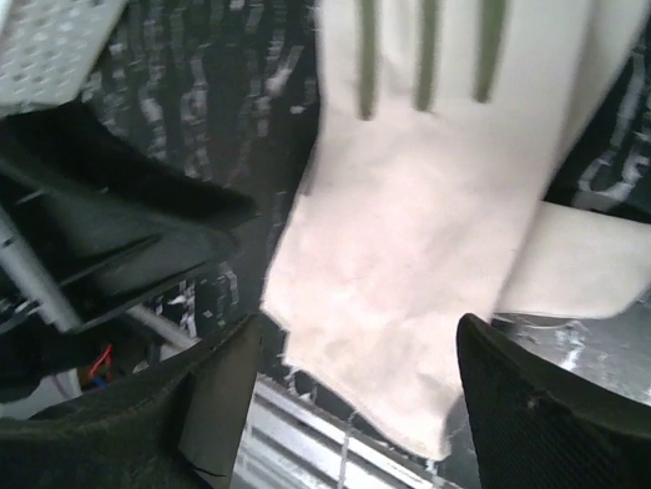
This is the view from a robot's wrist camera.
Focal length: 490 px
Compared with the jaws, the perforated white plastic basket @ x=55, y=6 is off to the left.
The approach depth from the fingertips to the perforated white plastic basket is about 30 cm.
